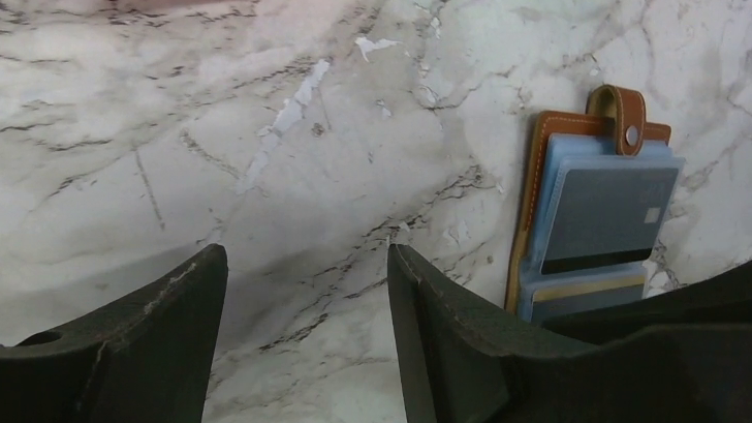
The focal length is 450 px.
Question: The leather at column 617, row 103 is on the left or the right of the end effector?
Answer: Right.

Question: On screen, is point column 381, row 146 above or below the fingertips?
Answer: Above.

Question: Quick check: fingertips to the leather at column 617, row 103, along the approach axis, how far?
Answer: 0.089 m.

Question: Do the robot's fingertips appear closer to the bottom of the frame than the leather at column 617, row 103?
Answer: Yes.

